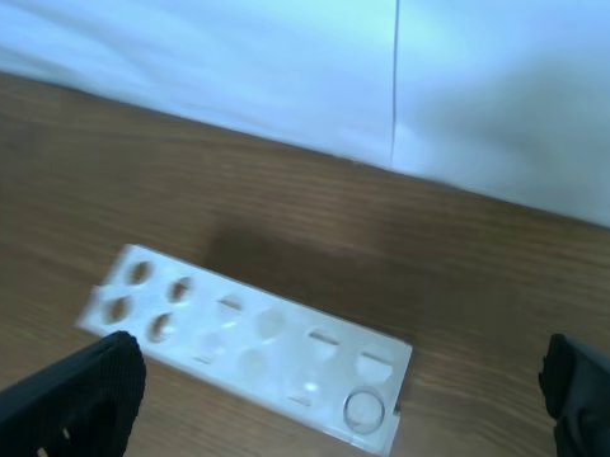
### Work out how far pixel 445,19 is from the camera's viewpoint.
I'd estimate 21.7 cm.

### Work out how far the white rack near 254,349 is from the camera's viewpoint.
I'd estimate 22.1 cm.

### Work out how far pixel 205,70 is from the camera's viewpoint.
I'd estimate 34.1 cm.

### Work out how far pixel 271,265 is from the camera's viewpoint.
I'd estimate 33.5 cm.

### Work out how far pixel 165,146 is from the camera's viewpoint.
I'd estimate 40.8 cm.

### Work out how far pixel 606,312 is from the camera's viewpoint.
I'd estimate 27.7 cm.

